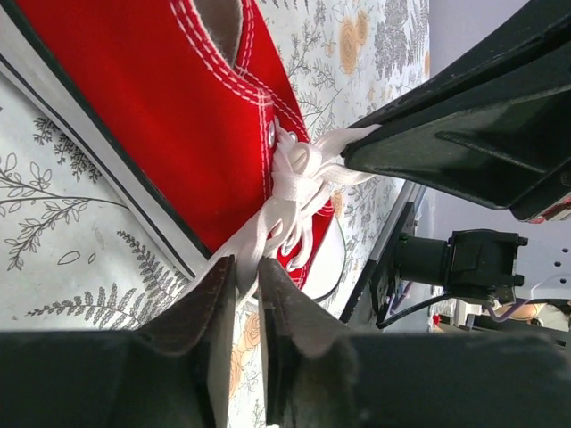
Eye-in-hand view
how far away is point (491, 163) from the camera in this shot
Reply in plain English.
The distance from the camera to point (491, 163) comes out to 169mm.
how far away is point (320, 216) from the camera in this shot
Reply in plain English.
The distance from the camera to point (320, 216) comes out to 214mm.
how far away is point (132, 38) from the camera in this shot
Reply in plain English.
The distance from the camera to point (132, 38) comes out to 96mm.
